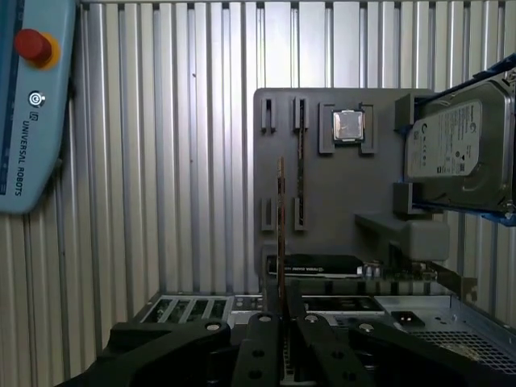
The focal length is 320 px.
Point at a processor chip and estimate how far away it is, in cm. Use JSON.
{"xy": [350, 126], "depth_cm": 34.8}
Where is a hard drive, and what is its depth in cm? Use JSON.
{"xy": [455, 153], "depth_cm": 27.1}
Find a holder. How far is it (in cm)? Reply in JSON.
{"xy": [347, 210], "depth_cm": 36.5}
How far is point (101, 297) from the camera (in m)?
0.38
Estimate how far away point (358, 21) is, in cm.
36.0
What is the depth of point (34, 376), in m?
0.38
